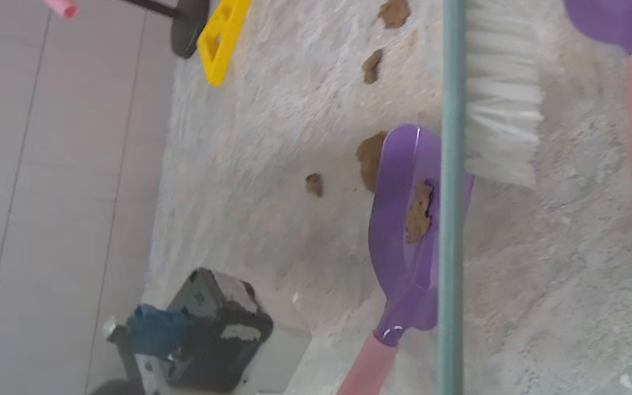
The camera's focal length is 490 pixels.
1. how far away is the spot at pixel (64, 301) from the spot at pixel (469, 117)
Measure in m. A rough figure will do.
0.83m
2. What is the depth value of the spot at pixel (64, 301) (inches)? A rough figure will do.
33in
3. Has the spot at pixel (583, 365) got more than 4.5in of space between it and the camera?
Yes
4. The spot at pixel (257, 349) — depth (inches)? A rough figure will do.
8in
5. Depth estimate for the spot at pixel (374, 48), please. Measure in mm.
419mm
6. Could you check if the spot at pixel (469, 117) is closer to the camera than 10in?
Yes
